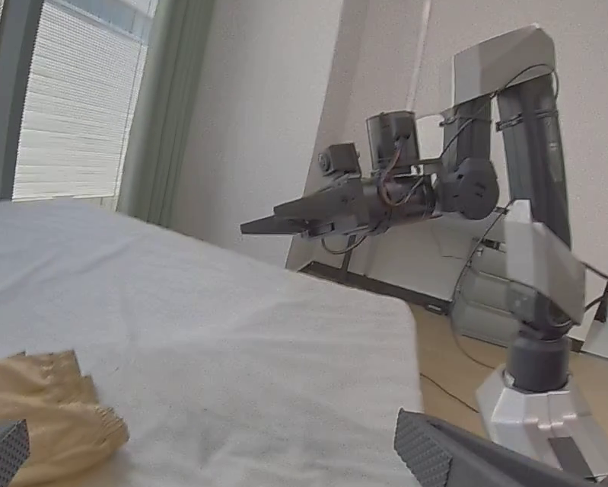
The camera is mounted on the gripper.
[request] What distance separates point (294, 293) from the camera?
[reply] Around 110.9 centimeters.
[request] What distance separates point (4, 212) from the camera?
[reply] Around 106.3 centimeters.
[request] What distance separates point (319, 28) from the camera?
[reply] Around 202.6 centimeters.
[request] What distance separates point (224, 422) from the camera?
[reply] Around 50.2 centimeters.
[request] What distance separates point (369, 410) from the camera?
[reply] Around 63.9 centimeters.
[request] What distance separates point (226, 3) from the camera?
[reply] Around 205.6 centimeters.
